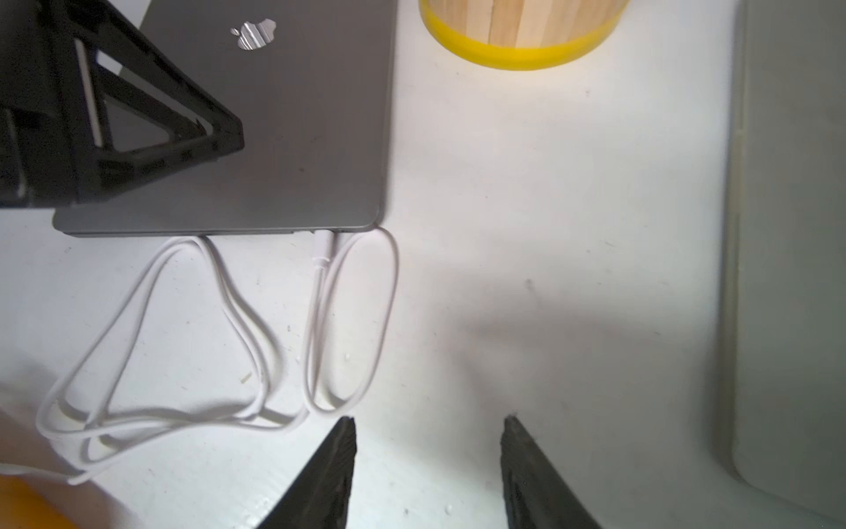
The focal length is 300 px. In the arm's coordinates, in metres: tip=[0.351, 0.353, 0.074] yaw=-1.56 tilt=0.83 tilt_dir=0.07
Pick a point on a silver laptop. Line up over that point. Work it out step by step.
Silver laptop: at (295, 61)
Spot straight below the gripper: (431, 414)
Offset right in the image: about -0.101 m
Offset up in the image: about 0.218 m
Image right, in the arm's axes = (cos(yaw), sin(yaw)) = (cos(-1.56), sin(-1.56)) = (0.011, -1.000)
Image up, in the arm's axes = (-sin(yaw), cos(yaw)) = (1.000, 0.011)
Move = offset right * image right + offset up * image up = -0.101 * (0.011, -1.000) + 0.218 * (1.000, 0.011) = (0.217, 0.103) m
Target = tip + move = (0.351, 0.353) + (0.217, 0.103) = (0.568, 0.456) m
Length of the move = sqrt(0.217^2 + 0.103^2) = 0.240 m
Lined up already (within 0.02 m)? 0.240 >= 0.02, so no
